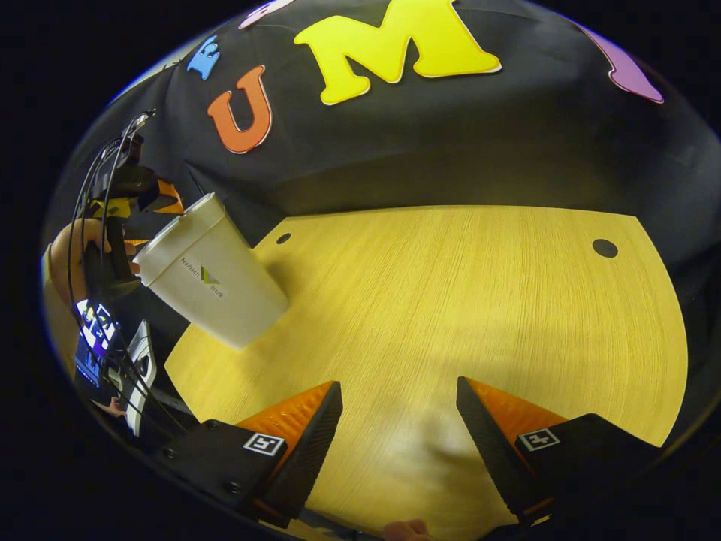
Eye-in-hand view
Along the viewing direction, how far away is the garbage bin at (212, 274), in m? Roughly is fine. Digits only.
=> 0.35
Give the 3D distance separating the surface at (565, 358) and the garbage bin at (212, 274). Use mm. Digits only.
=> 522
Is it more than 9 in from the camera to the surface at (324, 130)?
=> Yes.
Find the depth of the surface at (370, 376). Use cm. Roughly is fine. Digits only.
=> 29
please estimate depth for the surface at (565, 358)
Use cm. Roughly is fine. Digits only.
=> 19
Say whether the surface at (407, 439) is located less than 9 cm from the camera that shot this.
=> No.
